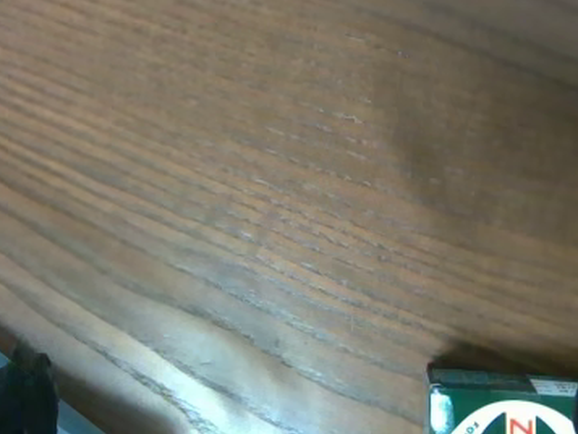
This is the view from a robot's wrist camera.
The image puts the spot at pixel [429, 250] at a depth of 21 centimetres.
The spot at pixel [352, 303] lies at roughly 22 centimetres from the camera.
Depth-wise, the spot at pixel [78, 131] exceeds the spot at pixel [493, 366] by 4 centimetres.
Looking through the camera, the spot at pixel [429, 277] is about 21 centimetres away.
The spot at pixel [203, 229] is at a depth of 23 centimetres.
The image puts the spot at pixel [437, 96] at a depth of 21 centimetres.
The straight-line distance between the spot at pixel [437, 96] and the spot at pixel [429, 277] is 7 centimetres.
